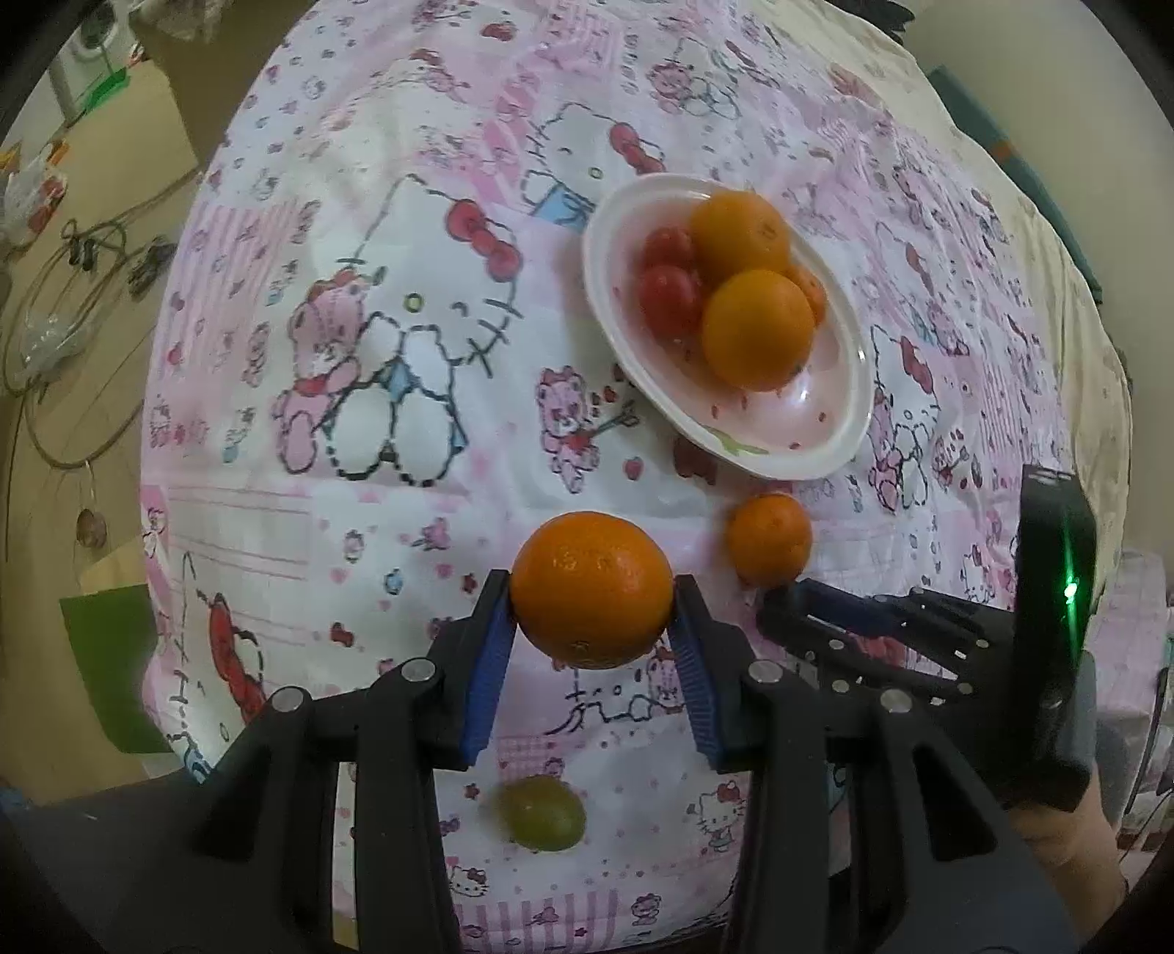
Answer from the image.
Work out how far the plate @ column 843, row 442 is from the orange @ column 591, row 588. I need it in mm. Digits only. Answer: 197
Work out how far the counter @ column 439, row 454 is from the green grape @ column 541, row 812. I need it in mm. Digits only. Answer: 136
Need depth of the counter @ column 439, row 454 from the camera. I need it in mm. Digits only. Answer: 158
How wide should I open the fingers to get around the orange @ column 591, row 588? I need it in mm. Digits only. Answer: 40
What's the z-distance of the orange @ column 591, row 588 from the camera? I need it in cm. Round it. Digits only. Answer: 10
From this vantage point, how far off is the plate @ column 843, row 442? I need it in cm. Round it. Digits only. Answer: 23
